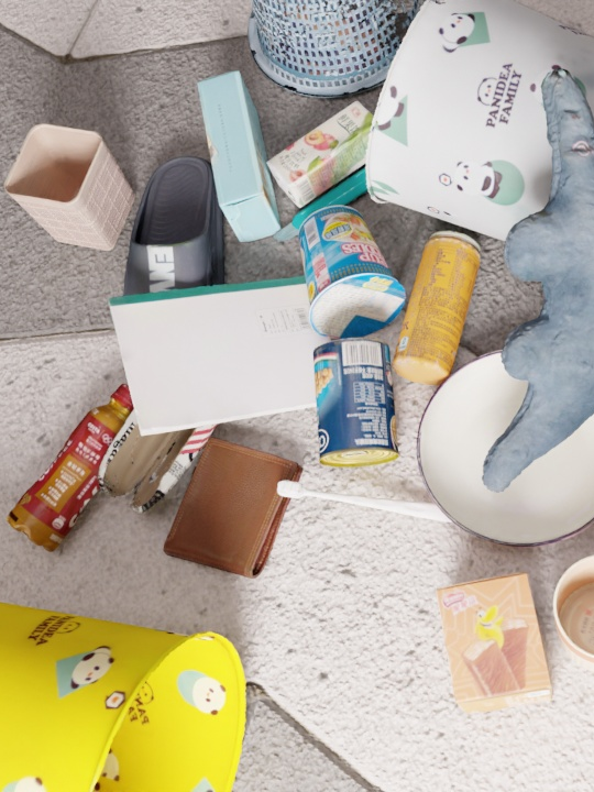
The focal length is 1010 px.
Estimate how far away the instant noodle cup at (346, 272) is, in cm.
101.1
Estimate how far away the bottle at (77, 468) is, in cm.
99.7
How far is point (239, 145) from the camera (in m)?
1.069
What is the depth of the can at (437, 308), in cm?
98.9
